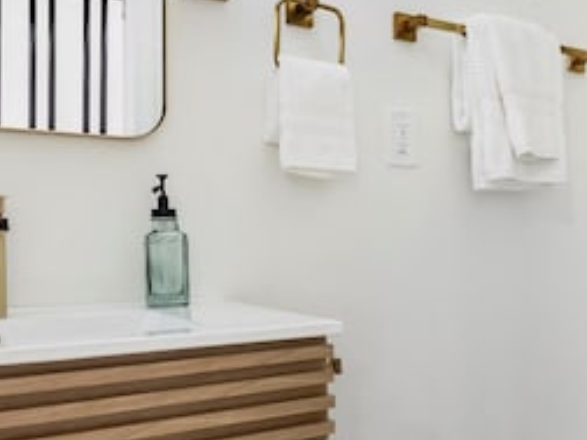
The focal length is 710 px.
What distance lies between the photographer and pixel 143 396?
94 cm

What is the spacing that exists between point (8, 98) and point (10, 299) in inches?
13.5

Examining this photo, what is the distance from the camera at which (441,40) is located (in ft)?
5.64

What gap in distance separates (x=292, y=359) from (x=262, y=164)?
54 centimetres

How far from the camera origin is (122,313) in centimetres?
125

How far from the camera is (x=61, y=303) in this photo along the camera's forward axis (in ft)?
4.26

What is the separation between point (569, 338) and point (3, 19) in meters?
1.53

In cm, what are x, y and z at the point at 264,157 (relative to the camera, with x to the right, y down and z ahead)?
(-6, -13, 149)

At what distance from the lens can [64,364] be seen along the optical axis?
899 mm

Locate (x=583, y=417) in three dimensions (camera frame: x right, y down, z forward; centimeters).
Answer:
(80, 54, 189)

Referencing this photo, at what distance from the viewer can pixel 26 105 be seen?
4.24 ft

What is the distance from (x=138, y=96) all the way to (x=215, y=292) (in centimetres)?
40

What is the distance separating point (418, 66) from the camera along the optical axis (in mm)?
1682

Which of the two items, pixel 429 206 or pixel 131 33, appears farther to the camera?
pixel 429 206

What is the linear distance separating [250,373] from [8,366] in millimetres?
317

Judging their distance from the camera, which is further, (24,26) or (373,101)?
(373,101)

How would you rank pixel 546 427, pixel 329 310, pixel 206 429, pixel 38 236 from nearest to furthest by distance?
1. pixel 206 429
2. pixel 38 236
3. pixel 329 310
4. pixel 546 427

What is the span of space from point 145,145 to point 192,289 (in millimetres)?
288

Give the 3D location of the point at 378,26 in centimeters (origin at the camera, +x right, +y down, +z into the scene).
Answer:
(20, -44, 163)

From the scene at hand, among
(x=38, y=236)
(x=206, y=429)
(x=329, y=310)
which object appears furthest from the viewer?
(x=329, y=310)

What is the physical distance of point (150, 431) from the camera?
0.94 metres

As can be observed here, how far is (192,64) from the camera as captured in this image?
143cm
